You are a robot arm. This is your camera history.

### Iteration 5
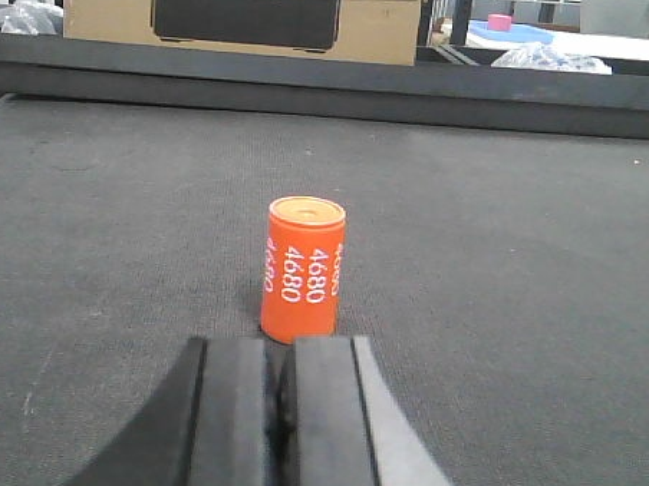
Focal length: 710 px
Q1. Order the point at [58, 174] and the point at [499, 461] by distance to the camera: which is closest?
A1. point at [499, 461]

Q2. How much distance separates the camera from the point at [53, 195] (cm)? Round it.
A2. 60

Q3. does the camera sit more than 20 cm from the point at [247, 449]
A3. No.

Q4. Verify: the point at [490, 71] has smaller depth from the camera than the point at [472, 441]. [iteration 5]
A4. No.


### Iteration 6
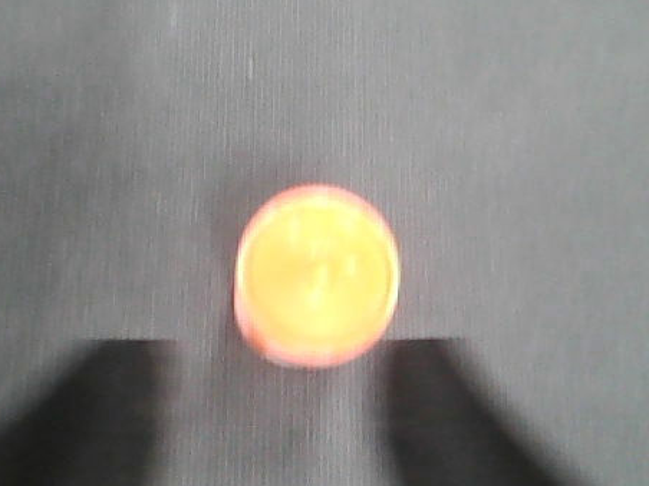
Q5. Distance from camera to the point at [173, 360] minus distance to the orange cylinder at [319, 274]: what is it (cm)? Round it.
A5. 7

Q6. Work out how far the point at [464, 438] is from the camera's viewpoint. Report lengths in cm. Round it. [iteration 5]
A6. 37


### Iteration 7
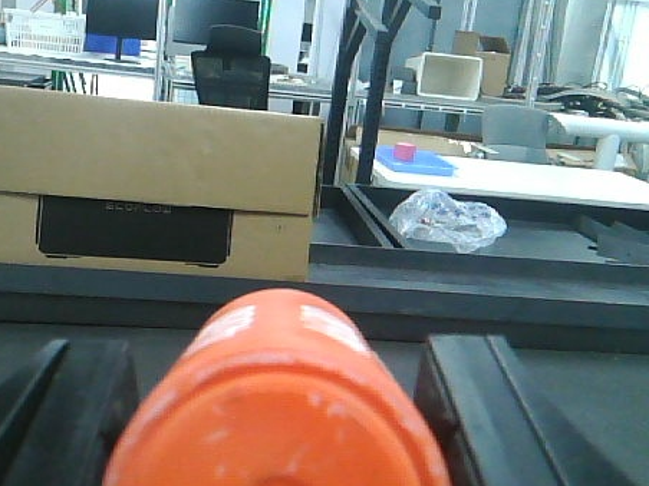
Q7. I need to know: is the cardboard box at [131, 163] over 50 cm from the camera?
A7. Yes.

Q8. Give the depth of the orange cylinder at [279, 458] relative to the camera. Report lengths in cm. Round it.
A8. 8

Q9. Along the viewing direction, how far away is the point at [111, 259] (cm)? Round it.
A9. 90


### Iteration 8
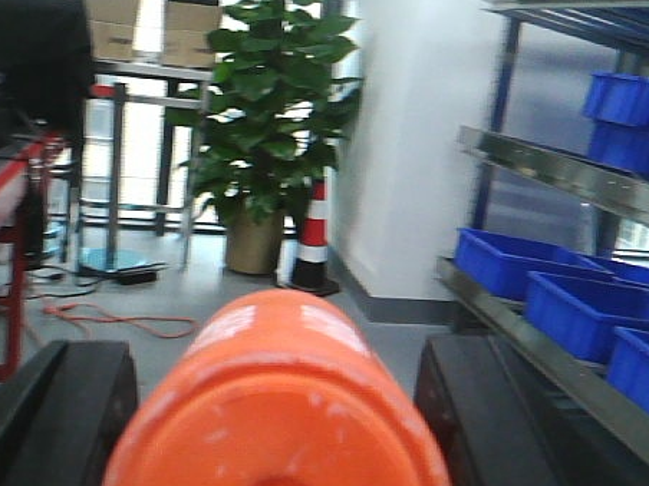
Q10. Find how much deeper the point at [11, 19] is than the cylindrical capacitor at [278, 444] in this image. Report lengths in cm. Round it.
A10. 224

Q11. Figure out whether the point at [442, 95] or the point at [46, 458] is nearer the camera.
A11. point at [46, 458]

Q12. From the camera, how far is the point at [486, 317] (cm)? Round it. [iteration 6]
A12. 27

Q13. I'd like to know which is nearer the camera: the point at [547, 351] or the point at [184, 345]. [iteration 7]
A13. point at [184, 345]

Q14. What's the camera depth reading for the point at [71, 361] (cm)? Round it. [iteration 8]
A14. 10

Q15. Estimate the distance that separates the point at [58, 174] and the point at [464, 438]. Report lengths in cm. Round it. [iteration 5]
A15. 46

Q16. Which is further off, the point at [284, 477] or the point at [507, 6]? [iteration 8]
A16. point at [507, 6]

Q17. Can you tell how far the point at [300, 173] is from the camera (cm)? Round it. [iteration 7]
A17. 92

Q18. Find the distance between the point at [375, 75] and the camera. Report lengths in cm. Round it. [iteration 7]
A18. 193

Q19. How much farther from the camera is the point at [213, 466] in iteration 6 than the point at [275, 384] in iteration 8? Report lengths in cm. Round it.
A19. 16

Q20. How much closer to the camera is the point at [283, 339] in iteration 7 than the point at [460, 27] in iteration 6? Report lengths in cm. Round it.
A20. 20

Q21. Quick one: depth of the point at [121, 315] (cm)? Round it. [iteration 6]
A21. 26

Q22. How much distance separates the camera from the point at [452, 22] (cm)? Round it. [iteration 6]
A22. 29

